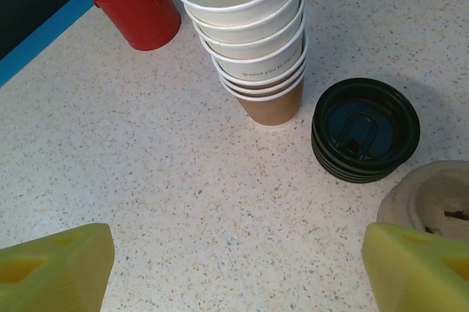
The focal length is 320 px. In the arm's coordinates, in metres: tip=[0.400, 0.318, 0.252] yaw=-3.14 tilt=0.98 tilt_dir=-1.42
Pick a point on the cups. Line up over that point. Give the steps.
Cups: pixel (256, 36)
Where the gripper would land: (290, 277)
Error right in the picture ≈ 0.000 m
Error up in the picture ≈ 0.141 m
Picture right, in the arm's axes = (cos(yaw), sin(yaw)) = (cos(-3.14), sin(-3.14)) = (-1.000, -0.002)
Picture up, in the arm's axes = (-sin(yaw), cos(yaw)) = (0.002, -1.000)
Move = error right × picture right + error up × picture up = 0.000 × (-1.000, -0.002) + 0.141 × (0.002, -1.000) = (0.000, -0.141) m
New position = tip + move = (0.400, 0.318) + (0.000, -0.141) = (0.400, 0.177) m
Length of the move = √(0.000² + (-0.141)²) = 0.141 m
Already lined up (within 0.02 m)? 0.141 ≥ 0.02, so no
